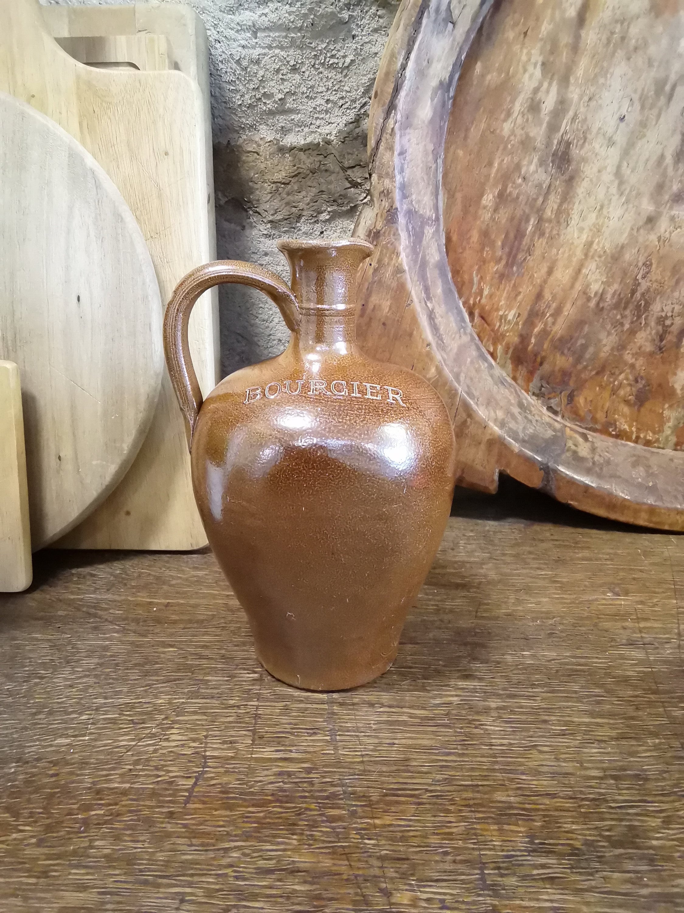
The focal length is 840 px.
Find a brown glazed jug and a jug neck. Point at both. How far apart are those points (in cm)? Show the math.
Brown glazed jug: at (317, 474), depth ≈ 46.9 cm
Jug neck: at (326, 292), depth ≈ 51.3 cm
Offset in the image plane ≈ 11.0 cm
Depth offset = 51.3 - 46.9 = 4.4 cm
Distance = √(offset in the image plane² + depth offset²) = √(11.0² + 4.4²) = 11.8 cm
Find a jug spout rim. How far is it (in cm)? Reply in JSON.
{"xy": [324, 245], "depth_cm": 49.5}
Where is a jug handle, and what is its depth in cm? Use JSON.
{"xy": [182, 320], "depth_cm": 53.9}
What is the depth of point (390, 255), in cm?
66.5
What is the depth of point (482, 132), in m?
0.685
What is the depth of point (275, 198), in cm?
74.6
